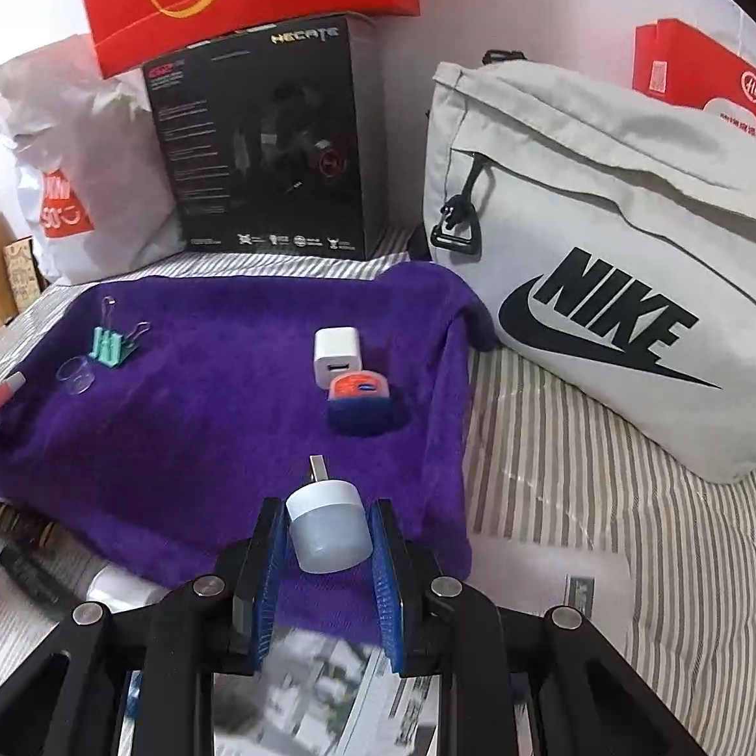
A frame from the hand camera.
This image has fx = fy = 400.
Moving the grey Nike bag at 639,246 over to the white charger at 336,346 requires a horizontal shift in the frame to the left.
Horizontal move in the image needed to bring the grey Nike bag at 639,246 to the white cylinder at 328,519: left.
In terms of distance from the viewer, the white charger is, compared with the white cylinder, farther.
